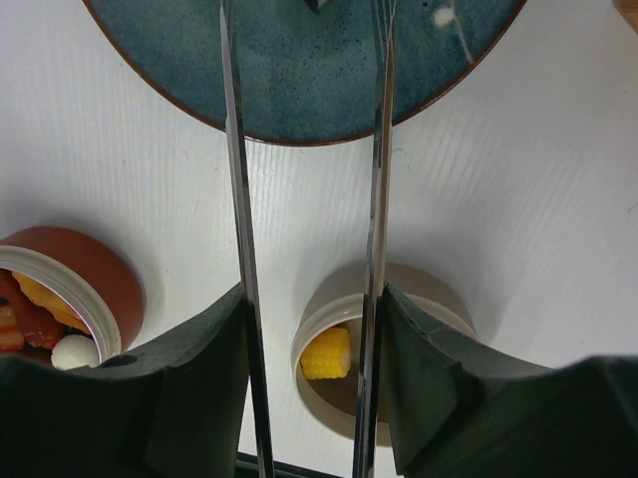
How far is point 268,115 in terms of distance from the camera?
0.645 ft

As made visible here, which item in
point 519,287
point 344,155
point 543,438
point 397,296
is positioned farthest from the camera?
point 519,287

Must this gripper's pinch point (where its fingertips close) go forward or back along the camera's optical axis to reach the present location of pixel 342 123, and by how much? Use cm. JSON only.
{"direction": "forward", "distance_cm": 4.1}

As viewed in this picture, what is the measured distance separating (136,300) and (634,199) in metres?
0.32

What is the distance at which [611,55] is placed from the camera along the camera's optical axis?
181 mm

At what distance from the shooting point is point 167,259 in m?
0.27

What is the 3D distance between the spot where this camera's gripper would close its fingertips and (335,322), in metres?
0.07

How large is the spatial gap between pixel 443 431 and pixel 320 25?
18.1 cm

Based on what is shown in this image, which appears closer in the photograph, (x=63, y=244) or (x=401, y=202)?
(x=401, y=202)

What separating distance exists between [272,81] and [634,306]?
0.25m

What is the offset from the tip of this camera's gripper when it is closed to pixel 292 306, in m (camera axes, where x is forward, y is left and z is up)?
(0.127, 0.017, -0.030)

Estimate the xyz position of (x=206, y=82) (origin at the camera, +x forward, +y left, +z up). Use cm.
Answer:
(19.6, 5.7, 8.0)

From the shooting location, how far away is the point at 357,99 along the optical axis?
0.19 meters

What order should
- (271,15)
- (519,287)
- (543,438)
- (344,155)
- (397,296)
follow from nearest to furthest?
(543,438)
(397,296)
(271,15)
(344,155)
(519,287)

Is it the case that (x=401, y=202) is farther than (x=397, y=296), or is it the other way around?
(x=401, y=202)

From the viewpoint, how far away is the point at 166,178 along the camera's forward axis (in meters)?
0.24

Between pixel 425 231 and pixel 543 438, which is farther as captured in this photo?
pixel 425 231

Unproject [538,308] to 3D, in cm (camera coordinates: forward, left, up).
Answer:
(24.8, -14.2, -4.4)

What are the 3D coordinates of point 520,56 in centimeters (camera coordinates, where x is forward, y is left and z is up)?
(18.6, -9.8, 8.9)

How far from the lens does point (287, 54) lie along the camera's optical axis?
191 millimetres

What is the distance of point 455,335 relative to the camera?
0.09 m

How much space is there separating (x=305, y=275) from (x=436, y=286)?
0.09 metres

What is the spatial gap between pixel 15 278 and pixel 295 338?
0.18 meters

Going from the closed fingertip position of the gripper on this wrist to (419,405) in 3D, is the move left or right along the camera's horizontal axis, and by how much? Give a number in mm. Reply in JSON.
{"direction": "right", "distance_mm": 23}

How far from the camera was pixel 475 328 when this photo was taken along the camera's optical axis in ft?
0.86

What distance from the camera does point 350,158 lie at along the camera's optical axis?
0.22m

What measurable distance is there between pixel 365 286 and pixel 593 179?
0.446 feet
